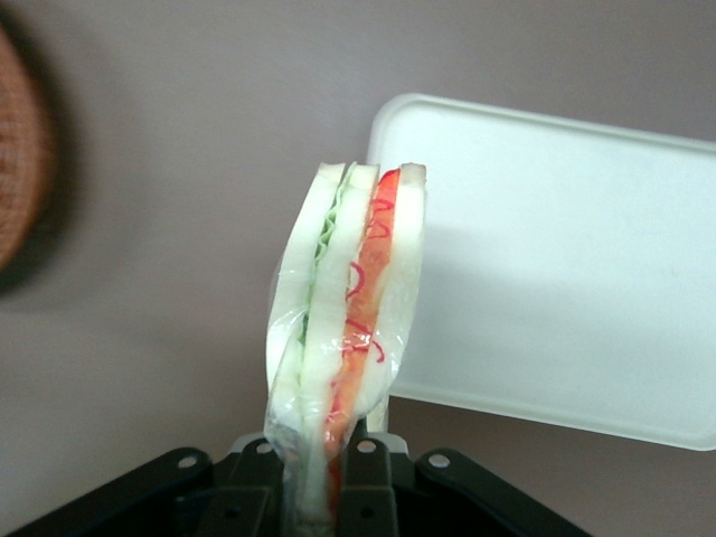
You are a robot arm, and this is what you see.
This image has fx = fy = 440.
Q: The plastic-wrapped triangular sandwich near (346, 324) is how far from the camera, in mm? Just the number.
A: 133
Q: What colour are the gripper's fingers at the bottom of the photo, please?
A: Mostly black
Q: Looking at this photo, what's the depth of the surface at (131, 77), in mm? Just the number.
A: 371
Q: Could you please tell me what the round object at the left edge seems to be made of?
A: Woven wicker or rattan
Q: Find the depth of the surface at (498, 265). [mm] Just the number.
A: 384
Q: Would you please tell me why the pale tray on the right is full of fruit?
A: The pale tray doesn't have any fruit in it; it looks empty.
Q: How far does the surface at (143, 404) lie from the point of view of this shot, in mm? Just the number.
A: 446
